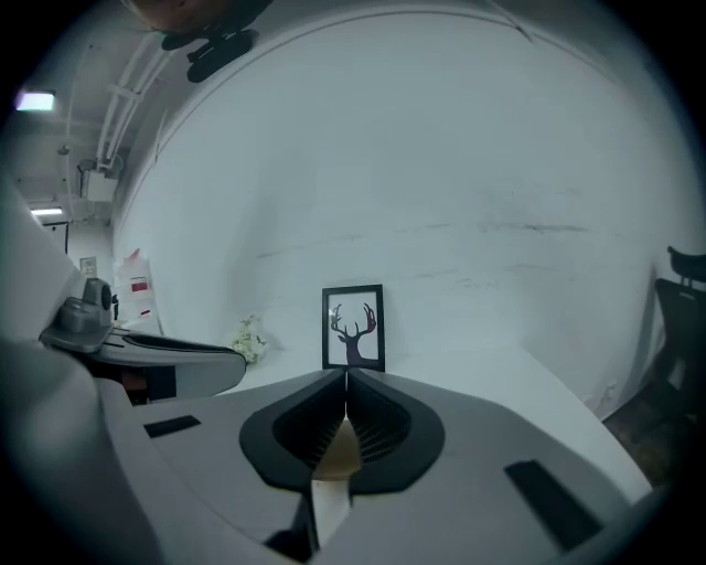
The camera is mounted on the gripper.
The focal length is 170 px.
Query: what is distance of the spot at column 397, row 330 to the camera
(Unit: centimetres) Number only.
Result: 40.4
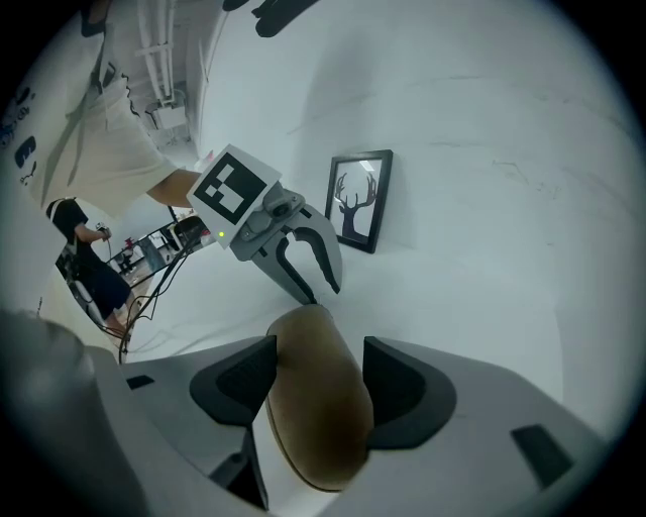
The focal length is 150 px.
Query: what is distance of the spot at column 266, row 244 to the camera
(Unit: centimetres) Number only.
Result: 17.0
